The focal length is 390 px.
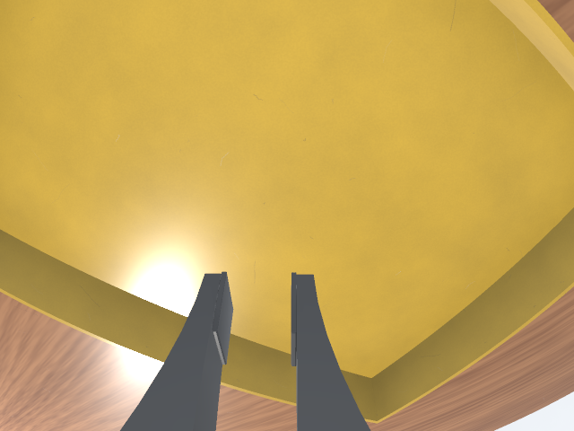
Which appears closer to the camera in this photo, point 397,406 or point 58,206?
point 58,206

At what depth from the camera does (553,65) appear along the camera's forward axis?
5.28 inches

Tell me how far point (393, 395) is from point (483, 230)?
0.138 meters

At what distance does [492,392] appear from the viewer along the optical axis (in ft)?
1.043

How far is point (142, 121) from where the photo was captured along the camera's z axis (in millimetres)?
159

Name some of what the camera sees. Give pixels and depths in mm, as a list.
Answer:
- tray (278, 172): 174 mm

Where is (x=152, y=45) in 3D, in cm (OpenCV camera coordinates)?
(-5.4, -6.7, 13.9)

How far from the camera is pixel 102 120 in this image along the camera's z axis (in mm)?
159

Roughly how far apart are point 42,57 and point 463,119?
0.188 m

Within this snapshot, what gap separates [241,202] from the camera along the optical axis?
184 mm

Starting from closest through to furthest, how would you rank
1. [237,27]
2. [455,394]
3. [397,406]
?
[237,27] < [397,406] < [455,394]

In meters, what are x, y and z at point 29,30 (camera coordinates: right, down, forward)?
(-0.113, -0.080, 0.131)

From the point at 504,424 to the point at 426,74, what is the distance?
0.442m

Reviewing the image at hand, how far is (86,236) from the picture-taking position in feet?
0.656

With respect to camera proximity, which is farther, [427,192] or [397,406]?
[397,406]

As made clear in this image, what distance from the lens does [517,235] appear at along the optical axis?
0.636 ft

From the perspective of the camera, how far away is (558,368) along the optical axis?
0.983ft

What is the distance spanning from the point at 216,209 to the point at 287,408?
0.735 ft
